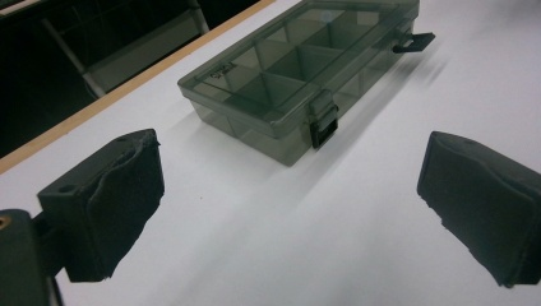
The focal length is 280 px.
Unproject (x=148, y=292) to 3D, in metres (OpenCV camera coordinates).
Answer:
(-0.074, 0.084, 0.166)

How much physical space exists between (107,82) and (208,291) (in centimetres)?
173.6

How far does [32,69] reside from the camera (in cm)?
133.7

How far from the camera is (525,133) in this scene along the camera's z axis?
17.8 cm

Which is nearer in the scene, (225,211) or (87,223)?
(87,223)

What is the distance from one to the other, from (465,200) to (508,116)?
0.17 metres

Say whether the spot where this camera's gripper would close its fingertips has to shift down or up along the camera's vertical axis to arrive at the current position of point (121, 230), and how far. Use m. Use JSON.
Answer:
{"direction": "down", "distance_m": 0.025}

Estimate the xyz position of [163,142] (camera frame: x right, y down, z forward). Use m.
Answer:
(-0.107, -0.011, 0.278)

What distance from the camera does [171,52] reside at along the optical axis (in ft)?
5.97

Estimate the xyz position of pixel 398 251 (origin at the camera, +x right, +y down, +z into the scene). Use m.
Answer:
(0.068, 0.053, 0.147)

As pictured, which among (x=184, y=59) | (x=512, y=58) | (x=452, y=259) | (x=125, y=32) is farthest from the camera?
(x=125, y=32)

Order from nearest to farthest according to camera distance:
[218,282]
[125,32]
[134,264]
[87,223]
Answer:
[87,223], [218,282], [134,264], [125,32]

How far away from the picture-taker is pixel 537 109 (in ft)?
0.62

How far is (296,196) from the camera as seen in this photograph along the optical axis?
0.19 m

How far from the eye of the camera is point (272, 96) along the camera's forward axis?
0.672 ft

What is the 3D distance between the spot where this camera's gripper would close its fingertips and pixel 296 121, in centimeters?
8.1

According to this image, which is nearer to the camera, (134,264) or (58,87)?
(134,264)

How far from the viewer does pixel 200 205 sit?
20.5 cm

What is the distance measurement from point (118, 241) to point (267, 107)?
139mm

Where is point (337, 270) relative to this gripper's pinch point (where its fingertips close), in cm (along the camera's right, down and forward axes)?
(3.1, 6.8, 4.0)

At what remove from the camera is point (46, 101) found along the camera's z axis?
1.41 metres

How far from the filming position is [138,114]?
13.18 inches

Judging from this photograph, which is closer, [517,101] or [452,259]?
[452,259]

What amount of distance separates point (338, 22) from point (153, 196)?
27.0cm

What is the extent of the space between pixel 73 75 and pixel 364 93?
1.66 meters

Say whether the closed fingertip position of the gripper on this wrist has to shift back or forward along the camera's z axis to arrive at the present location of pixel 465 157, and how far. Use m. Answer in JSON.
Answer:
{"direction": "back", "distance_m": 0.034}

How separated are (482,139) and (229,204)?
0.18 meters
